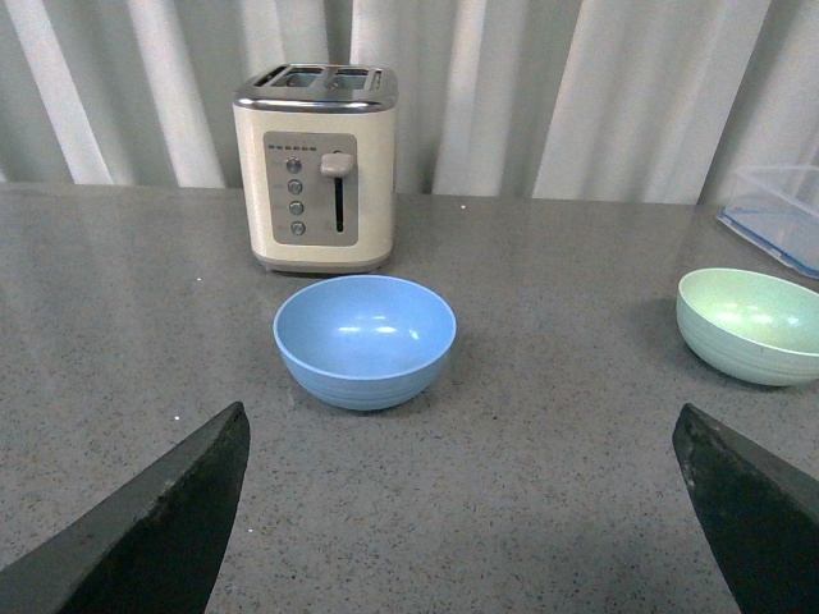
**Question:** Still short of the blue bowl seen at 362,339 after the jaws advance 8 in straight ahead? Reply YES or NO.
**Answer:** YES

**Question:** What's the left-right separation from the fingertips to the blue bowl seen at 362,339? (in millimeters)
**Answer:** left 48 mm

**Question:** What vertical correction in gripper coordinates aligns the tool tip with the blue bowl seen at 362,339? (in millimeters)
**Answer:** down 166 mm

